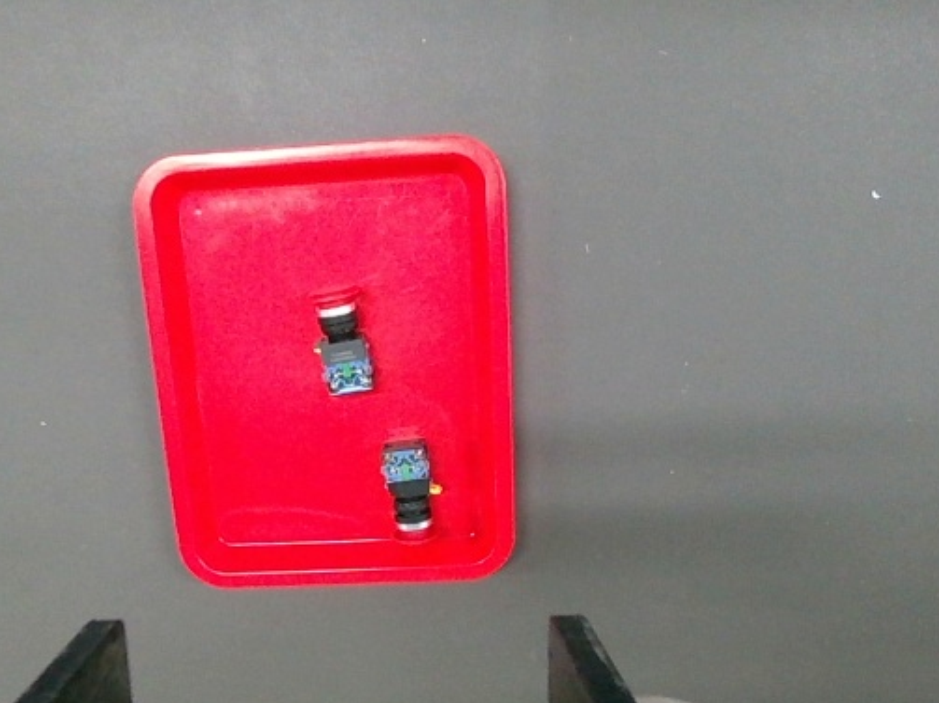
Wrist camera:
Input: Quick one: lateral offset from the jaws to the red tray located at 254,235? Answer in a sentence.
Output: Laterally, the red tray located at 254,235 lies away from the gripper tips by 9.0 cm to the left.
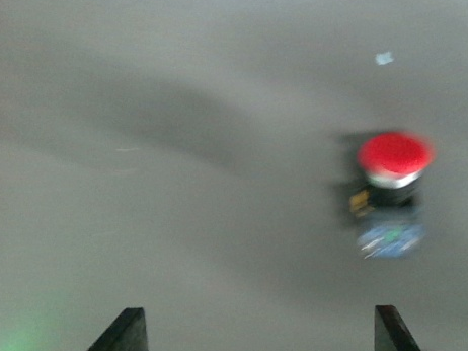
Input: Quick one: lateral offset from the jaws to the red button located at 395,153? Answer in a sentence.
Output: Laterally, the red button located at 395,153 lies away from the gripper tips by 7.4 cm to the right.
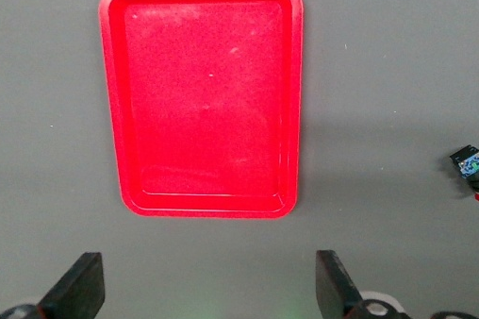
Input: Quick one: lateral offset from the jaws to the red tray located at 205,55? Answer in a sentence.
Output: Laterally, the red tray located at 205,55 lies away from the gripper tips by 3.1 cm to the left.
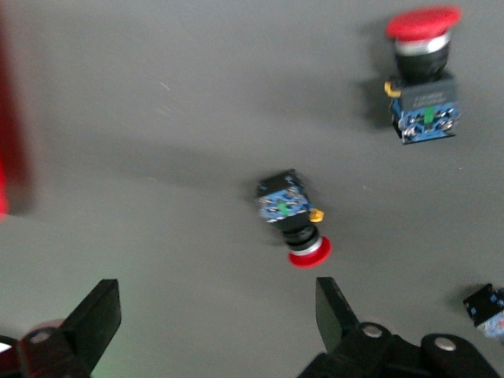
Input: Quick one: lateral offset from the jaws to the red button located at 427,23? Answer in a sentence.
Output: Laterally, the red button located at 427,23 lies away from the gripper tips by 12.2 cm to the right.
